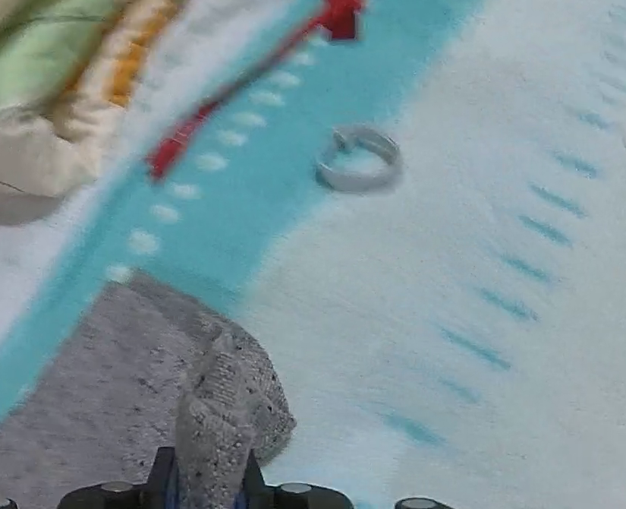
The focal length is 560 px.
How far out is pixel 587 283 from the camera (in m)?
0.186

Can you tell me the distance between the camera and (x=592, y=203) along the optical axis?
204mm

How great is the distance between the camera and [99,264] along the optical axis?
0.806 ft

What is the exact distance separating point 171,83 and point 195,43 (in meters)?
0.039

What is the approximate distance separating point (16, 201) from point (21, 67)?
80 millimetres

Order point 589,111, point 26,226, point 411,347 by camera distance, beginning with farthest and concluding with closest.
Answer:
1. point 26,226
2. point 589,111
3. point 411,347

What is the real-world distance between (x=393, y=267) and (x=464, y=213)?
37mm

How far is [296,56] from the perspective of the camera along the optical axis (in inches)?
11.70

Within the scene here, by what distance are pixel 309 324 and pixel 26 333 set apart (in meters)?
0.134

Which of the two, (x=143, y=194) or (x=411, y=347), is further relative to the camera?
(x=143, y=194)

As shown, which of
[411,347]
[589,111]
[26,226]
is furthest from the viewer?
[26,226]

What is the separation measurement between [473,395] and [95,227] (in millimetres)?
189

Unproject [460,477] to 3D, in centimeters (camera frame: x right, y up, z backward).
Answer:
(4.8, -6.6, -16.1)

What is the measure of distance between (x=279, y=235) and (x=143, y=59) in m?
0.180

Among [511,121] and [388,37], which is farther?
[388,37]

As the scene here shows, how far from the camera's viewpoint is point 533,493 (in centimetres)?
15.3

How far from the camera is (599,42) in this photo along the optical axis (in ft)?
0.841

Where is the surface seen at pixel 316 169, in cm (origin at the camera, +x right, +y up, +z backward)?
(0.2, 3.7, -24.5)

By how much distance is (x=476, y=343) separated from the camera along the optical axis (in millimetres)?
184

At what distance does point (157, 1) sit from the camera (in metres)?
0.349

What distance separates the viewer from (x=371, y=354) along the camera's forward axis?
19.0 centimetres

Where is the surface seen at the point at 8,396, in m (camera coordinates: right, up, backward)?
(-0.133, -0.060, -0.216)

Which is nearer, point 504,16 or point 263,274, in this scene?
point 263,274
